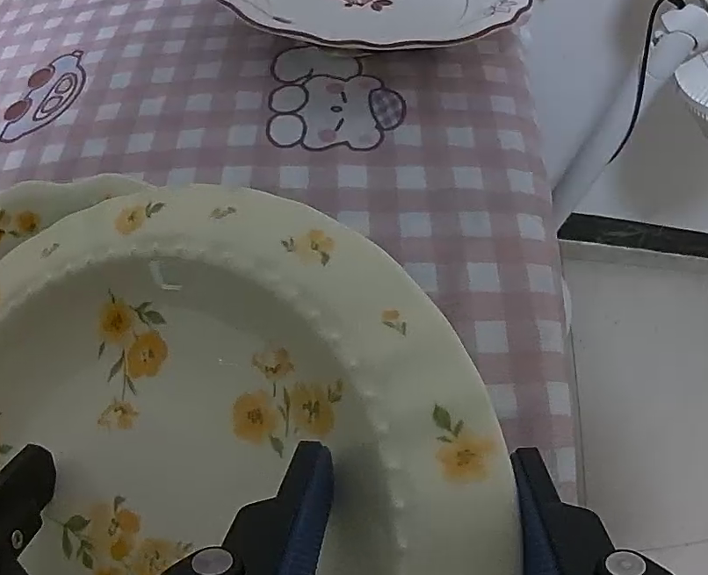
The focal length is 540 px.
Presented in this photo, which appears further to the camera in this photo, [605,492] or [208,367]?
[605,492]

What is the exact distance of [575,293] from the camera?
1.019 m

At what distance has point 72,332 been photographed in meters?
0.147

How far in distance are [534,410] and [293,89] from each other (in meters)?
0.179

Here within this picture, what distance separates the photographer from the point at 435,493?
0.320ft

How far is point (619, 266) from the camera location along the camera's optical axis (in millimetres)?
1048

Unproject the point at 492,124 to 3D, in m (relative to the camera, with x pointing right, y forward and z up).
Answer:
(0.063, 0.238, 0.077)

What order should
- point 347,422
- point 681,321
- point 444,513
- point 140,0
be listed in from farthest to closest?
point 681,321, point 140,0, point 347,422, point 444,513

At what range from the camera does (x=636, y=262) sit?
3.455 feet

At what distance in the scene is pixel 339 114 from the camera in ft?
0.778

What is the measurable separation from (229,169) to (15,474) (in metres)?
0.146

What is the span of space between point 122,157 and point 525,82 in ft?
0.652

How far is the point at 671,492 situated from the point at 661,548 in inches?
4.37

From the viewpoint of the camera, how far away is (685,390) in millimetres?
926

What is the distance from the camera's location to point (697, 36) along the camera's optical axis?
0.405 m

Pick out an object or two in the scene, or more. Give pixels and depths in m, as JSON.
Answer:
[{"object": "table", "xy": [465, 143], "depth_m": 0.231}]

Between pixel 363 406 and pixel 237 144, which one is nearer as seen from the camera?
pixel 363 406

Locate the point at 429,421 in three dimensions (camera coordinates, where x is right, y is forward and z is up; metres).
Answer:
(0.015, 0.106, -0.027)
